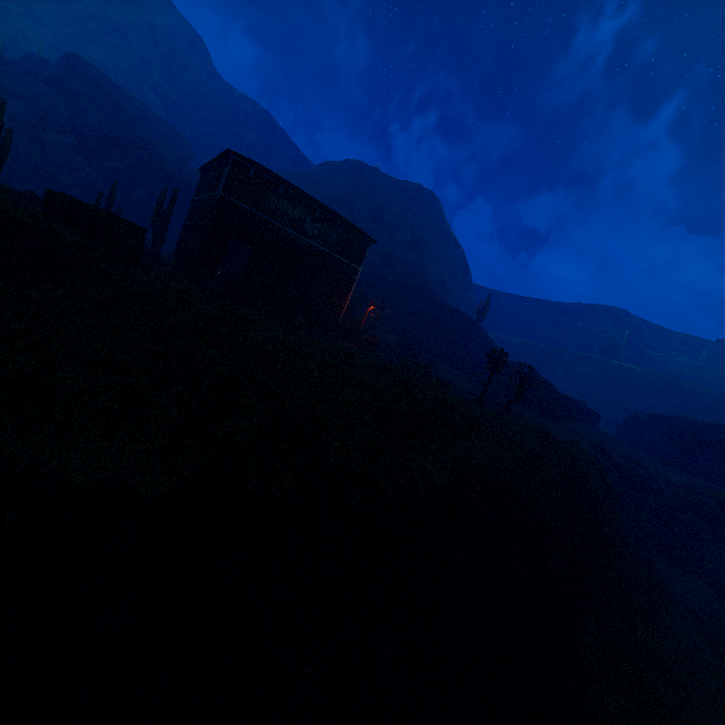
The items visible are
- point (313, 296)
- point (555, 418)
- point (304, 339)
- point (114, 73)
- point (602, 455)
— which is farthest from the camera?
point (114, 73)

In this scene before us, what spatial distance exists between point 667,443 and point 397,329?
95.2ft

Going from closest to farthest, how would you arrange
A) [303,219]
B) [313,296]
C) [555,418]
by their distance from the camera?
[303,219] → [313,296] → [555,418]

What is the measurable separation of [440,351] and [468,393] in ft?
47.6

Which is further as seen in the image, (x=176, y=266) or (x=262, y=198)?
(x=176, y=266)

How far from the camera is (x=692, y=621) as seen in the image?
15.8 m

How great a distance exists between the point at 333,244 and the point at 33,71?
51762 millimetres

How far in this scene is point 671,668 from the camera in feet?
38.6

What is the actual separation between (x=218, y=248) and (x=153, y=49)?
304 feet

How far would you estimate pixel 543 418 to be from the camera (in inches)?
1133

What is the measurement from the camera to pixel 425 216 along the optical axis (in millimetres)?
65688

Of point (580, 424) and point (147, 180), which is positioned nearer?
point (580, 424)

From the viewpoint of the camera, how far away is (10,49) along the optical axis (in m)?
56.1

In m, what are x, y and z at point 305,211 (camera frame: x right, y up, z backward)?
(-3.46, 9.16, -21.95)

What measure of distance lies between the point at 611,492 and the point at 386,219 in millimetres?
49227

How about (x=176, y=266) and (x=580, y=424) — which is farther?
(x=580, y=424)

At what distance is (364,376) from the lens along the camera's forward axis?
587 inches

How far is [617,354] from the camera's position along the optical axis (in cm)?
6869

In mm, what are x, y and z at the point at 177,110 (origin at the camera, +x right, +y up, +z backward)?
(-40236, 54756, -78750)

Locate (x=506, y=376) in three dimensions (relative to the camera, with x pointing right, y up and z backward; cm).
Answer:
(1355, -133, -3400)

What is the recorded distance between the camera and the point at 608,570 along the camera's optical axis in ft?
46.4

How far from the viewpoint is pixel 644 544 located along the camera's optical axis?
2212 centimetres

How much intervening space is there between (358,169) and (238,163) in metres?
54.1
